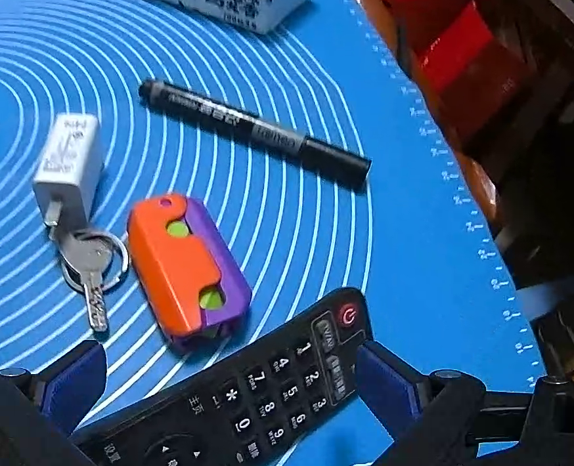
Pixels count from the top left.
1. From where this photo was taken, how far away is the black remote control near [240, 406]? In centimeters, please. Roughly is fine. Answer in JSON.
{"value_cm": 16}
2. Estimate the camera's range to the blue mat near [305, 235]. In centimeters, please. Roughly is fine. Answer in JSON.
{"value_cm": 25}
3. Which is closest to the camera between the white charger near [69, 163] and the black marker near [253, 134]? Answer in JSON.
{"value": "white charger"}
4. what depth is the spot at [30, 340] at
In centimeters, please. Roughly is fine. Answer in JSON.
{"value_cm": 19}
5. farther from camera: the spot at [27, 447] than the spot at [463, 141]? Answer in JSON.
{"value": false}
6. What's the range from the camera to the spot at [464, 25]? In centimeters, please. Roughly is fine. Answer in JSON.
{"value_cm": 74}
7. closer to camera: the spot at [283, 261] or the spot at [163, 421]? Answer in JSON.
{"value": "spot at [163, 421]"}
